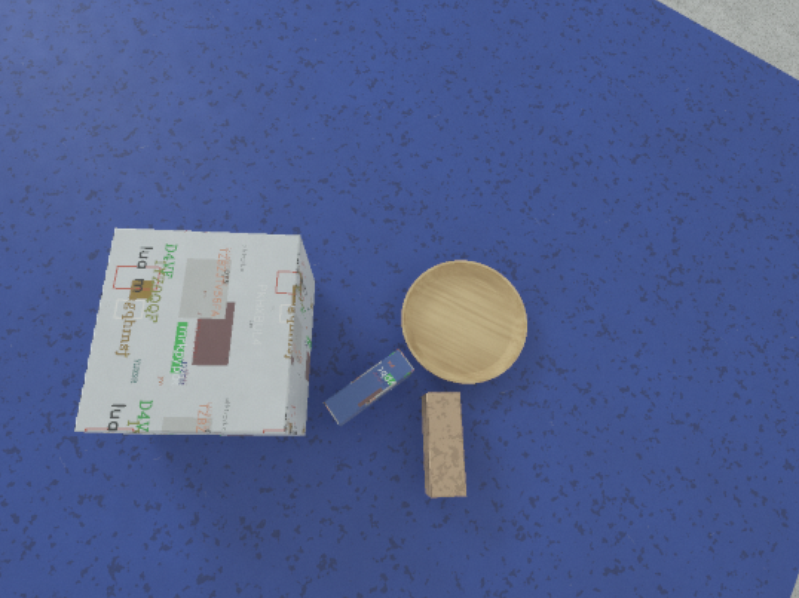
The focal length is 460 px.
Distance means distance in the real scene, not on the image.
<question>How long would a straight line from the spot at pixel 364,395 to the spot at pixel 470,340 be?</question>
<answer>0.086 m</answer>
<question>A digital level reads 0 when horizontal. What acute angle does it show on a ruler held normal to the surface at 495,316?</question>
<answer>90 deg</answer>
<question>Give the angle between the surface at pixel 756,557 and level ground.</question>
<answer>0 deg</answer>
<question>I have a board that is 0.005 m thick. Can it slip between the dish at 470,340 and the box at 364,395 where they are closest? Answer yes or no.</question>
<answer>Yes</answer>
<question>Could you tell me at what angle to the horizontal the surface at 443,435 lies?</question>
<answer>0 deg</answer>
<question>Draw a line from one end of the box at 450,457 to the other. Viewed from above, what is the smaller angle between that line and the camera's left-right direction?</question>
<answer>88 deg</answer>
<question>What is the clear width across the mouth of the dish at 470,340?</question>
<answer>0.082 m</answer>
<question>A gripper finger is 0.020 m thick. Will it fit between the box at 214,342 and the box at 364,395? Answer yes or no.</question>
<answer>No</answer>
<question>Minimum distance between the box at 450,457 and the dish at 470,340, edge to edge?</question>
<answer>0.008 m</answer>
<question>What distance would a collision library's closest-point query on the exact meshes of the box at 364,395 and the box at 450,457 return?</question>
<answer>0.015 m</answer>
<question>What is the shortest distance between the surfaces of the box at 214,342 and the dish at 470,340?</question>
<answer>0.060 m</answer>
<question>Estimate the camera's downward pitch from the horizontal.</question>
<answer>72 deg</answer>
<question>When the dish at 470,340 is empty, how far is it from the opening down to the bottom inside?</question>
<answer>0.010 m</answer>
